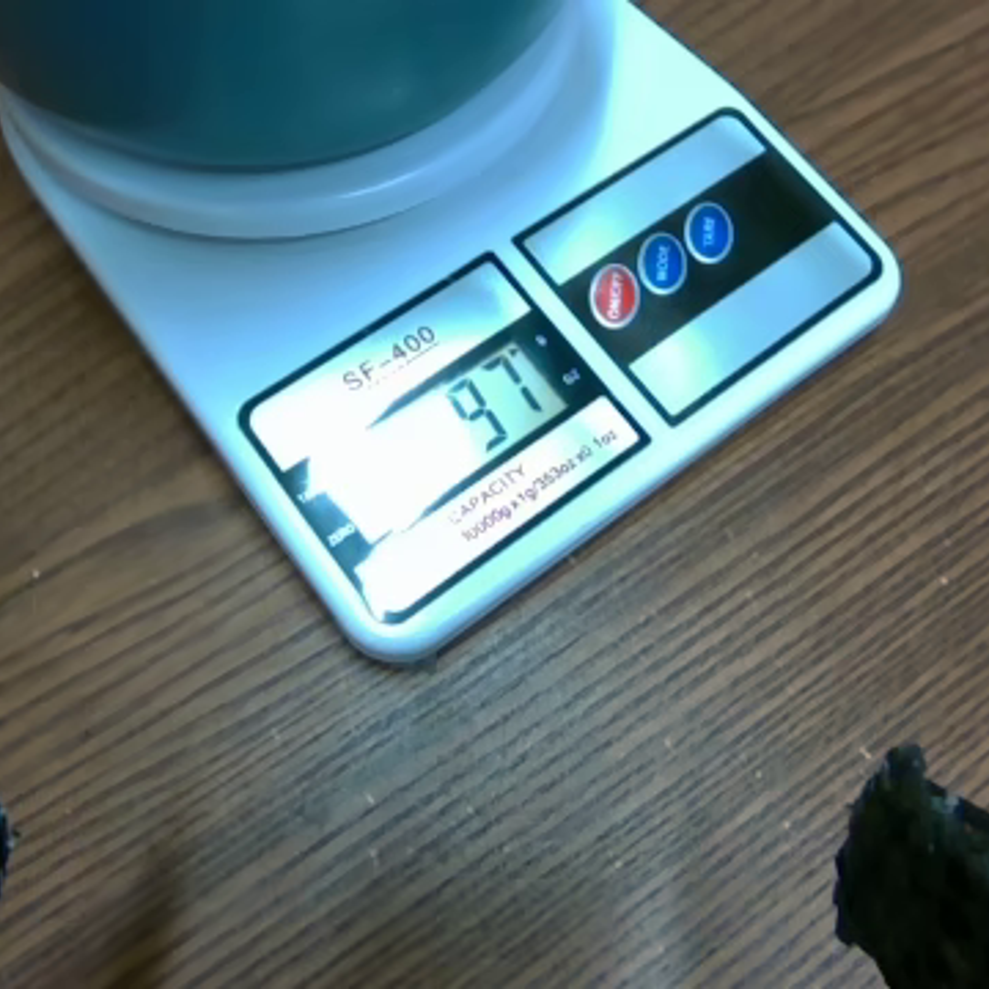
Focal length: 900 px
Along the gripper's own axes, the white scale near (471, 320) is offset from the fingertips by 0.01 meters to the right, 0.02 meters up and 0.12 meters forward.
